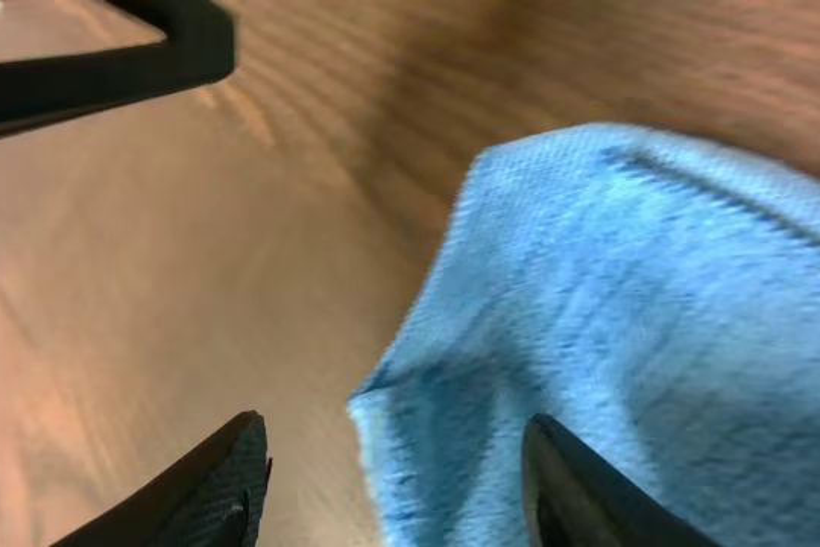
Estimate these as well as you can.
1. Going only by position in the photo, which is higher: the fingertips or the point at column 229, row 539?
The fingertips.
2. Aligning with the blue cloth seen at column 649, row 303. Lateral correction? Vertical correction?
Right: 7.5 cm / up: 0.3 cm.
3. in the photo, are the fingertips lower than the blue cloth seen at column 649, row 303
Yes.
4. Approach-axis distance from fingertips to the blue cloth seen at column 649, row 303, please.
5.5 cm.
